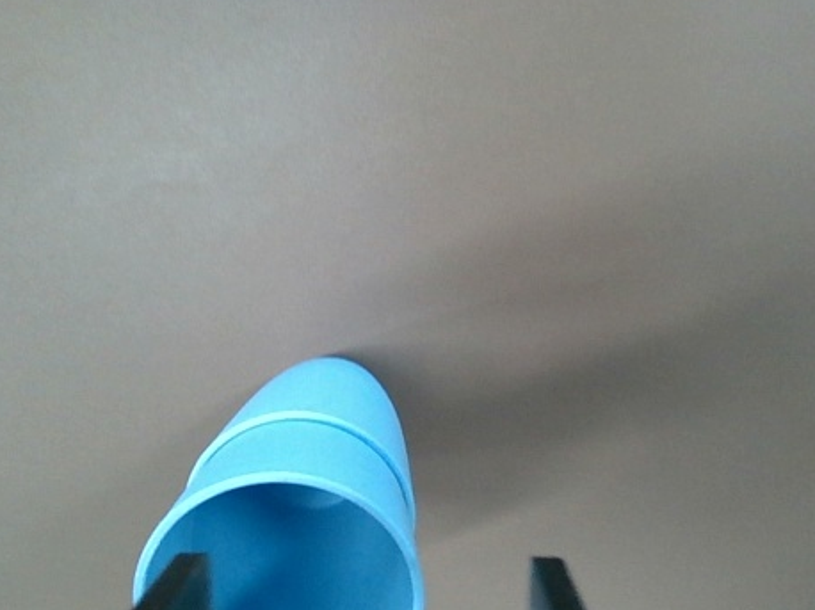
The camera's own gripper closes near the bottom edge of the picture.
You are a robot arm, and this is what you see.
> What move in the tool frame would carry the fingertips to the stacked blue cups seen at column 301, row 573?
0.031 m left / 0.034 m down / 0.078 m forward
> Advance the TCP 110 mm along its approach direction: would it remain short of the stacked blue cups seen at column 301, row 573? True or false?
false
